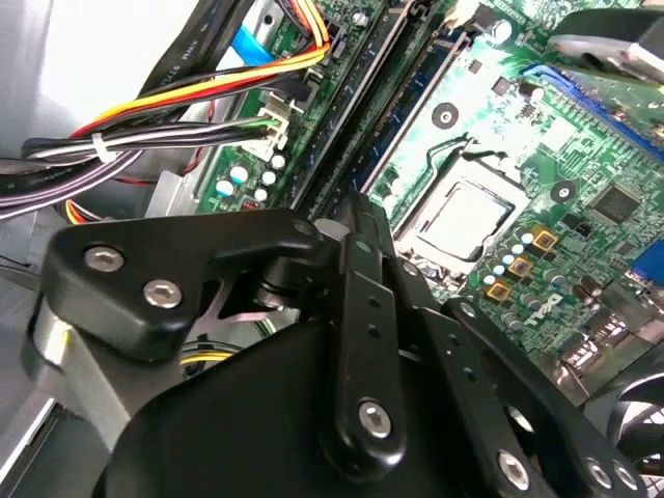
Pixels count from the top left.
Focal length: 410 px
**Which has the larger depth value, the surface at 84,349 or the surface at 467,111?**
the surface at 467,111

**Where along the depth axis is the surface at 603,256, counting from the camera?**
22.5 centimeters

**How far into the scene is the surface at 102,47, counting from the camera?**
17.9 centimeters

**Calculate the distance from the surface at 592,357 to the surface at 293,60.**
24.8 centimeters

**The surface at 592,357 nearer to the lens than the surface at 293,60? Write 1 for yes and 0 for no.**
0

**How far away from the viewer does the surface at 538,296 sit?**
23.7 centimeters

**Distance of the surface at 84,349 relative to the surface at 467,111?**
17.1 centimeters

